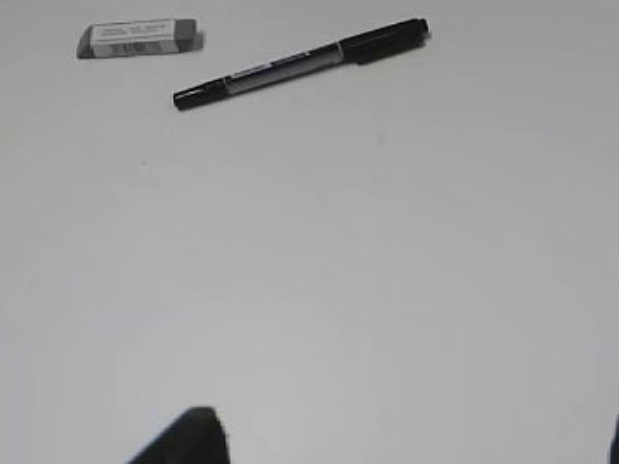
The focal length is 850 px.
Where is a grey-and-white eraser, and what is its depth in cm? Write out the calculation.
Position in the image: (153, 35)
Opposite edges: (79, 42), (197, 34)
Apparent size = √((197 − 79)² + (42 − 34)²) = 118 px
True size ≈ 6.2 cm
Depth = focal length × true size ÷ apparent size = 850 × 6.2 ÷ 118 = 44.7 cm
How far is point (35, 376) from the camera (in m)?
0.364
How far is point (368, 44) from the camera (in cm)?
44.8
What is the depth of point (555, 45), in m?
0.455
